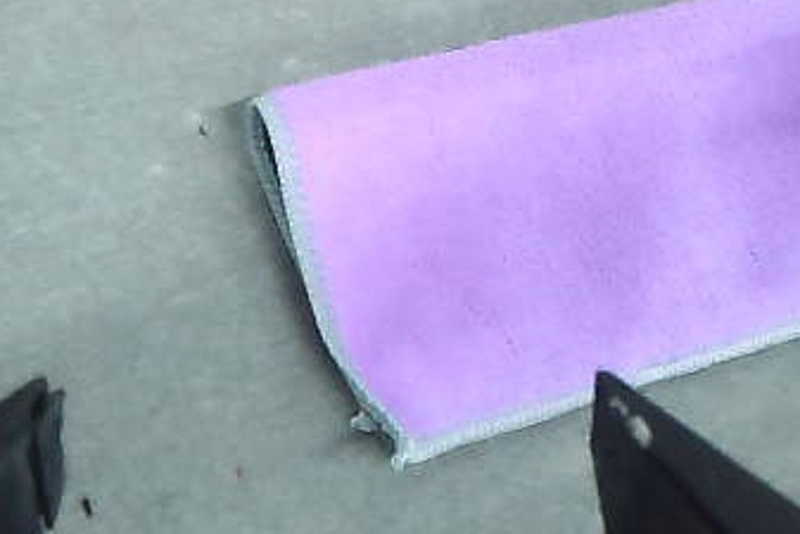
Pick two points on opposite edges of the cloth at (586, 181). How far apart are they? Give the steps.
Real span ≈ 12.4 cm
Opposite edges: (538, 33), (651, 378)
Apparent span = √((651 - 538)² + (378 - 33)²) = 363 px
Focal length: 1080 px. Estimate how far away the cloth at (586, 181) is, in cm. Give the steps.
Depth = focal length · real span / apparent span = 1080 · 12.4 / 363 = 36.9 cm
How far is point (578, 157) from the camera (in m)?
0.373
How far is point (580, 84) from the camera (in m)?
0.382
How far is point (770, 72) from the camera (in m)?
0.407
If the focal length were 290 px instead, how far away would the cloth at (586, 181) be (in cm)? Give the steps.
Depth = focal length · real span / apparent span = 290 · 12.4 / 363 = 9.9 cm
